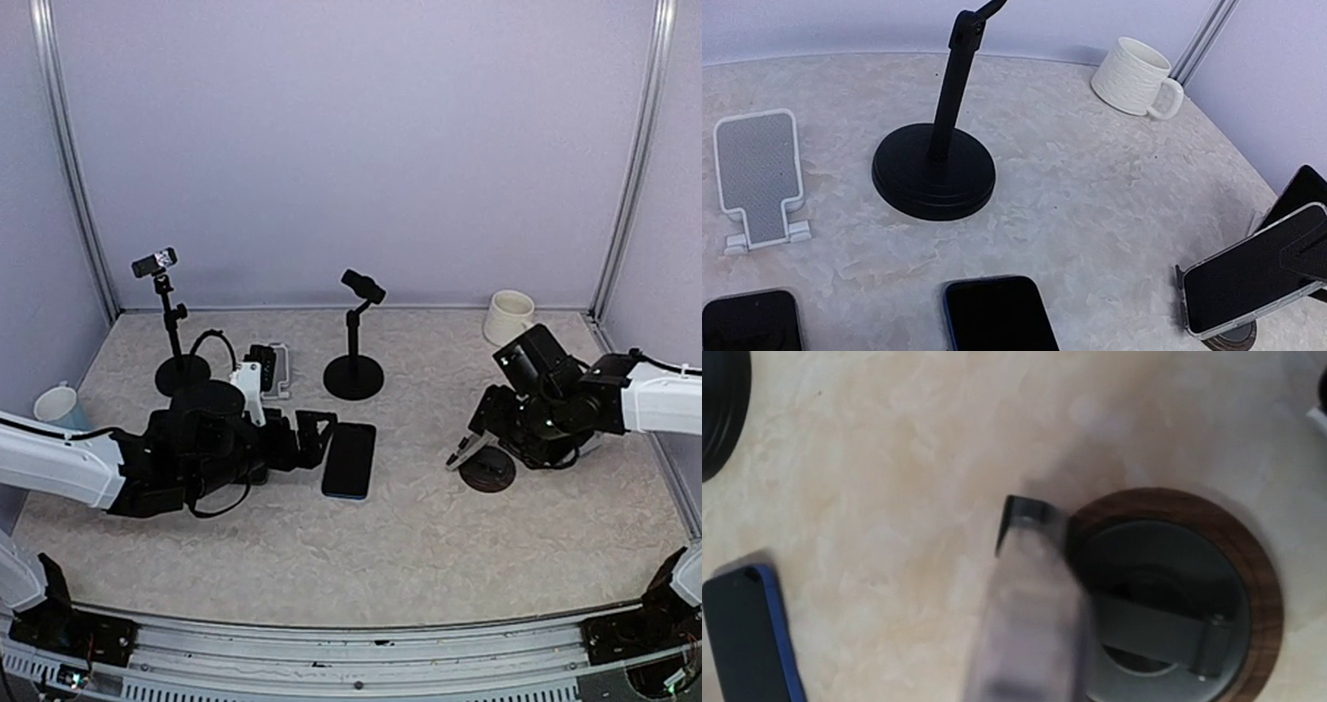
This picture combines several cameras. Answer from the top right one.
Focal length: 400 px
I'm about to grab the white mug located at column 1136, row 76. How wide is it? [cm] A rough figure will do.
Approx. 13 cm
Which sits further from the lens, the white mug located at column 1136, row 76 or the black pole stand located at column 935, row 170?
The white mug
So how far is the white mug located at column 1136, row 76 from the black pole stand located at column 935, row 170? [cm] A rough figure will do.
Approx. 33 cm
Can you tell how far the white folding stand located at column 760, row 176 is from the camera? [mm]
Approx. 223 mm
